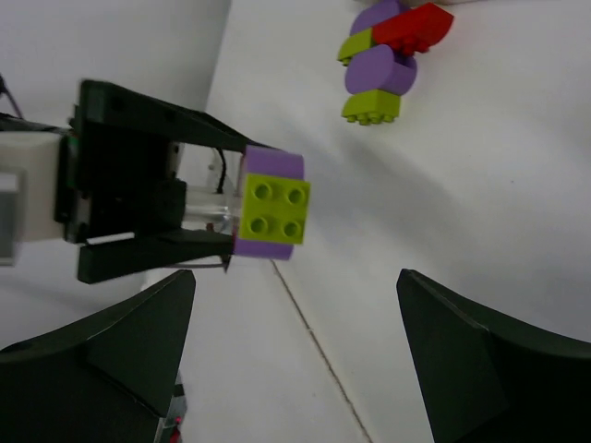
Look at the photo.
(1) Which direction word would mislead someone about where the purple lego at 376,68 is relative to the green lego at 273,200, left or right?
Solution: Left
(2) If I put my fingers on the left side of the green lego at 273,200, from the camera's view, are they between the green lego at 273,200 and the purple lego at 376,68?
Solution: No
(3) If a torch held at the camera lights two identical objects, which ends up lit more weakly, the green lego at 273,200 or the purple lego at 376,68?
Solution: The purple lego
(4) Would the green lego at 273,200 need a longer hook than the purple lego at 376,68 to pull it in to the camera?
Solution: No
